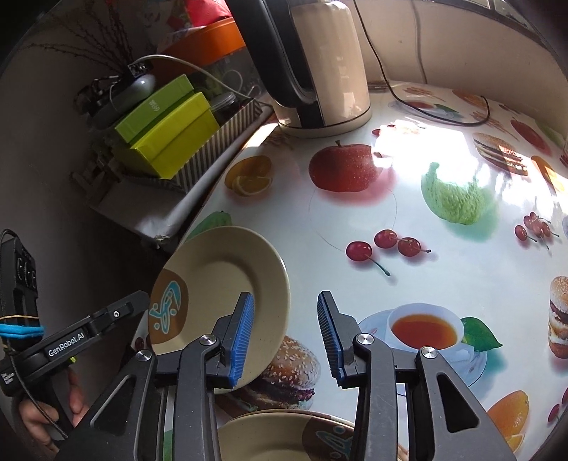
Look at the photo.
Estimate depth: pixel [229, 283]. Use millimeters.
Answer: Somewhere near 180 millimeters.
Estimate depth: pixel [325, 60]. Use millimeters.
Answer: Somewhere near 173 millimeters.
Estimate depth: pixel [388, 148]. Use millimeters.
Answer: Somewhere near 213 millimeters.
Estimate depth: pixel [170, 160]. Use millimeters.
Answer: Somewhere near 297 millimeters.
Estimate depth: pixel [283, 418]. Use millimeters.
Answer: Somewhere near 99 millimeters.
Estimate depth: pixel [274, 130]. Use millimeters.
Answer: Somewhere near 306 millimeters.
